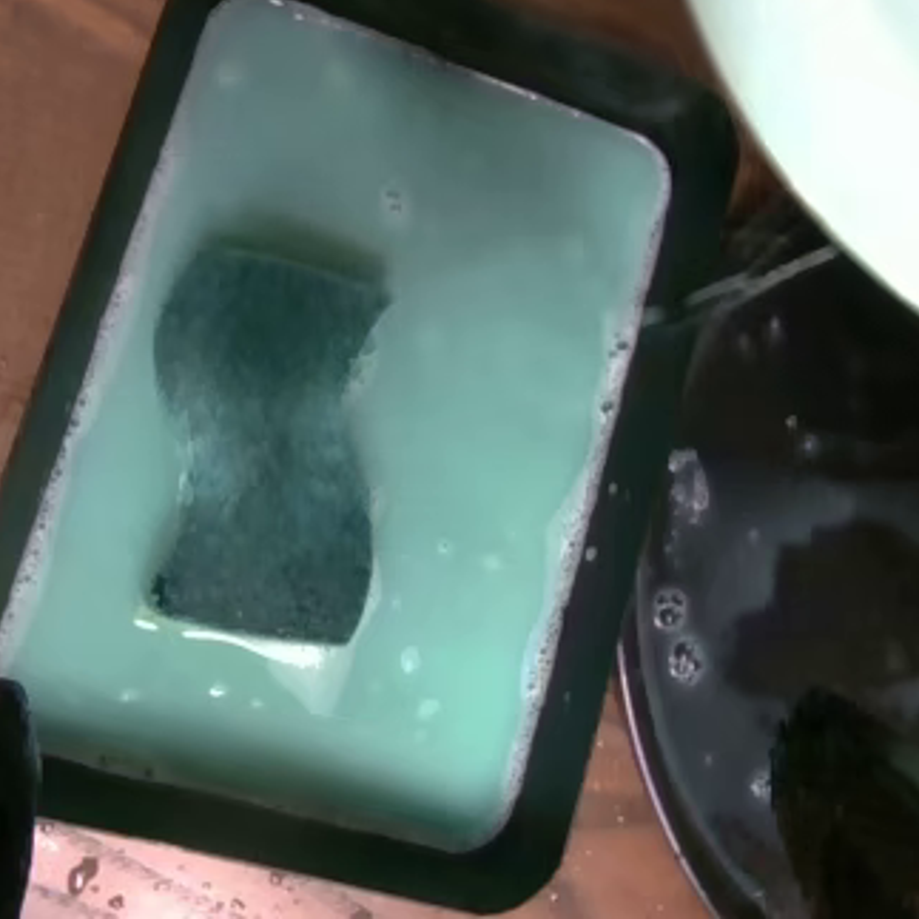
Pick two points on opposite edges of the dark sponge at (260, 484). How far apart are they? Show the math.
Real span ≈ 11.9 cm
Edge pixels: (252, 634), (274, 253)
Span in pixels = √((274 - 252)² + (634 - 253)²) = 382 px
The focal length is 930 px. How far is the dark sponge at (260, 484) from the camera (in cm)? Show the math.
Distance from the camera = focal length × real span / span in pixels = 930 × 11.9 / 382 = 29.0 cm
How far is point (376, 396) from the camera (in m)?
0.306
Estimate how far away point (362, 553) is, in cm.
29.9
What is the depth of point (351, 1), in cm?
30.2
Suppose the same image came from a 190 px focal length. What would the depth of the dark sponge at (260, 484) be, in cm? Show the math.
Distance from the camera = focal length × real span / span in pixels = 190 × 11.9 / 382 = 5.9 cm
